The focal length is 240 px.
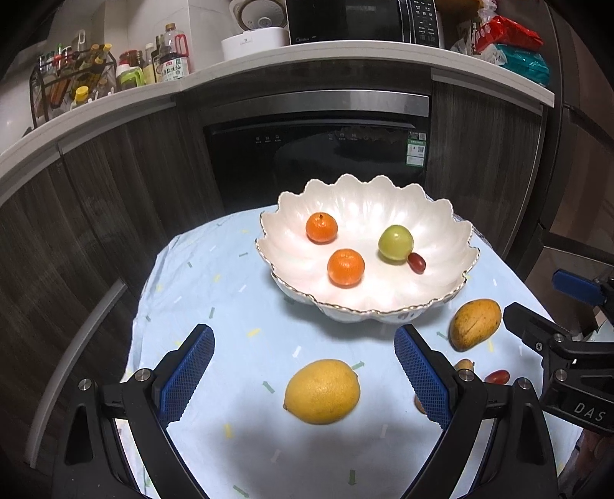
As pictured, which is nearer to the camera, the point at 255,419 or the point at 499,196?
the point at 255,419

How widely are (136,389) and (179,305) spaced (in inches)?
10.08

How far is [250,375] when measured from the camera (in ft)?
0.706

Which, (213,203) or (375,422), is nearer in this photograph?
(375,422)

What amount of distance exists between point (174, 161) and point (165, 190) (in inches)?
3.51

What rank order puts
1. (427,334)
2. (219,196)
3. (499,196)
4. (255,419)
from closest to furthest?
1. (255,419)
2. (427,334)
3. (499,196)
4. (219,196)

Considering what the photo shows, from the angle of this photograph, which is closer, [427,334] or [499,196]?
[427,334]

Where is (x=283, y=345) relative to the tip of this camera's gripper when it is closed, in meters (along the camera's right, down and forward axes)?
(-0.023, 0.055, 0.111)

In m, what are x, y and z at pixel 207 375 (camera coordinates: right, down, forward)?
(-0.103, 0.120, 0.213)

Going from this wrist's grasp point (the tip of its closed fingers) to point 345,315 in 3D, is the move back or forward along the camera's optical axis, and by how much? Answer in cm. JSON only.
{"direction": "forward", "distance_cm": 6.6}

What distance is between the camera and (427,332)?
0.230 meters

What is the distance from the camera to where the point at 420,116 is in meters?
0.402

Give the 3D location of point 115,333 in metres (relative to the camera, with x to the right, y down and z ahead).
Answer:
(-0.449, 0.172, 0.408)

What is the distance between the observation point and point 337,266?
0.273 m

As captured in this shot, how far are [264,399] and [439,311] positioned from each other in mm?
220

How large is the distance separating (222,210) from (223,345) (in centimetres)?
59.0

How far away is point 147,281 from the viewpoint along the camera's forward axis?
0.322 m

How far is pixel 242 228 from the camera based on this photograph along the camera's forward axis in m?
0.416

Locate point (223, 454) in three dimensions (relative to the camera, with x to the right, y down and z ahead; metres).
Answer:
(-0.073, 0.173, 0.149)

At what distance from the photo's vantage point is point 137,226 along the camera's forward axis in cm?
46.2

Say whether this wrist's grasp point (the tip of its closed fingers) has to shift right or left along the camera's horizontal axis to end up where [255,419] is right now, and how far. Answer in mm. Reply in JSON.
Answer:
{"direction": "left", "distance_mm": 45}

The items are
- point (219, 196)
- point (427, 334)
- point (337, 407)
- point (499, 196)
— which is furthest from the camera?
point (219, 196)

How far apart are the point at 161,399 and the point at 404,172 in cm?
59.2

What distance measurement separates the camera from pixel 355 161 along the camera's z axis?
52.6 cm

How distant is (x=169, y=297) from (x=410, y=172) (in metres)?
0.561

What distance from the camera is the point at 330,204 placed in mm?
385

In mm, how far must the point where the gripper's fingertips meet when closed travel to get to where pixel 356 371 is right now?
121
